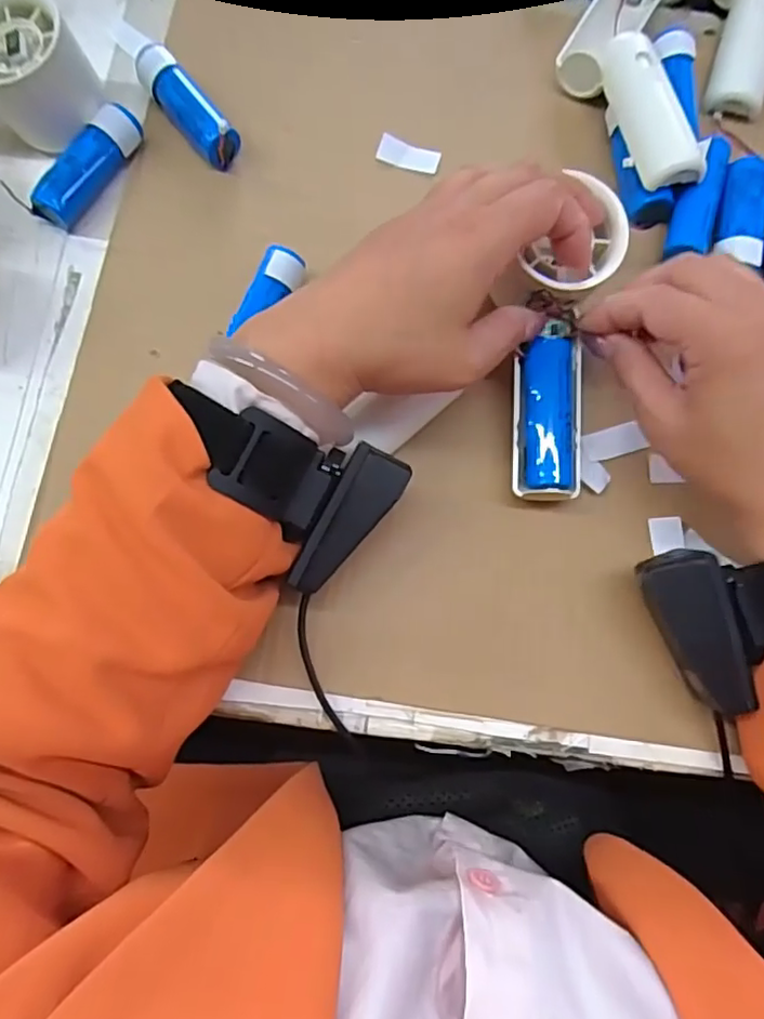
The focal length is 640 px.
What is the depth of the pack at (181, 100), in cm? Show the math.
Opposite edges: (139, 52), (233, 163)
Physical size ≈ 8.2 cm
Size in pixels = sqrt((233 - 139)^2 + (163 - 52)^2) = 145 px
Distance = focal length * physical size / size in pixels = 640 * 8.2 / 145 = 36.2 cm
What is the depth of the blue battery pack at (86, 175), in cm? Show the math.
Opposite edges: (131, 113), (44, 219)
Physical size ≈ 7.5 cm
Size in pixels = sqrt((131 - 44)^2 + (219 - 113)^2) = 137 px
Distance = focal length * physical size / size in pixels = 640 * 7.5 / 137 = 35.0 cm
